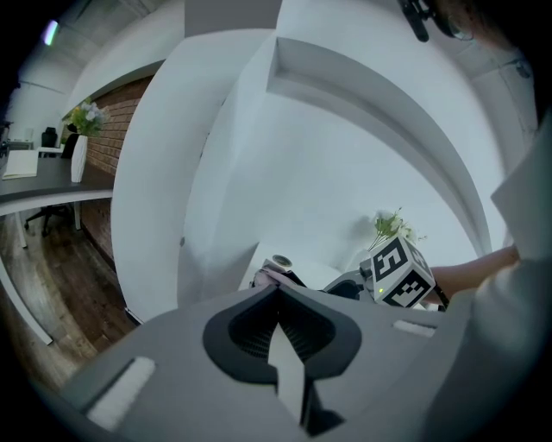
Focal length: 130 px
Q1. Guess how far the surface at 348,200 is from the lens.
A. 21.1 centimeters
B. 95.3 centimeters
C. 202.8 centimeters
D. 44.8 centimeters
A1. D

Q2. How far is the surface at 286,180 located from the surface at 288,331?
A. 19.9 centimeters
B. 91.9 centimeters
C. 42.7 centimeters
D. 197.8 centimeters
A2. C

Q3. What's the camera's distance to the surface at 316,243?
A. 25.0 centimeters
B. 48.4 centimeters
A3. B

Q4. Tell me the distance from the camera to the surface at 361,137.
A. 11.3 centimeters
B. 40.2 centimeters
C. 75.6 centimeters
D. 21.3 centimeters
A4. B

